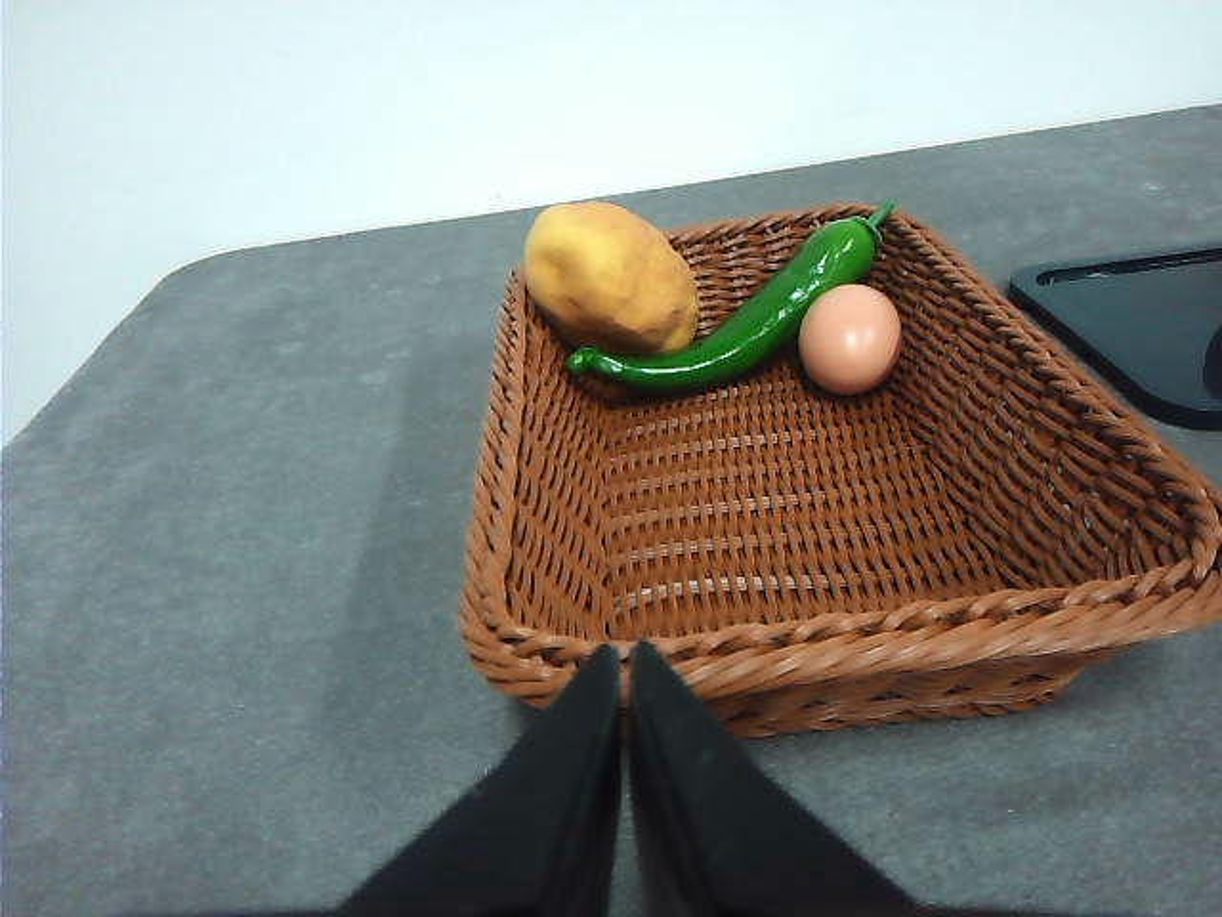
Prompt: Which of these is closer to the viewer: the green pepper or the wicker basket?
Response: wicker basket

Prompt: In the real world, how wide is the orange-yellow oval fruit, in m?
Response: 0.077

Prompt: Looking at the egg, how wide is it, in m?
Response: 0.042

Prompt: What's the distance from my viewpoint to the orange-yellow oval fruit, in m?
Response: 0.357

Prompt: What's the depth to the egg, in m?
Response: 0.360

